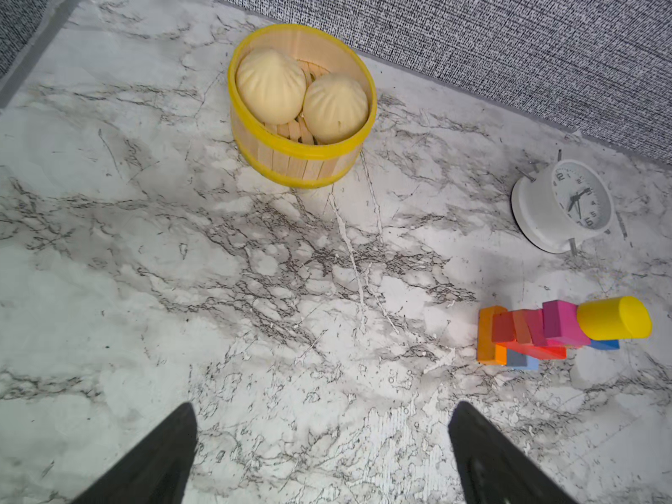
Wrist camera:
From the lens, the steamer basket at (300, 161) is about 29 cm away.
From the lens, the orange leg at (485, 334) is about 32 cm away.
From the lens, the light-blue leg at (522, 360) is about 31 cm away.
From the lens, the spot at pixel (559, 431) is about 33 cm away.
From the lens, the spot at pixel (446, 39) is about 45 cm away.
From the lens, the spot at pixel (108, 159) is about 29 cm away.
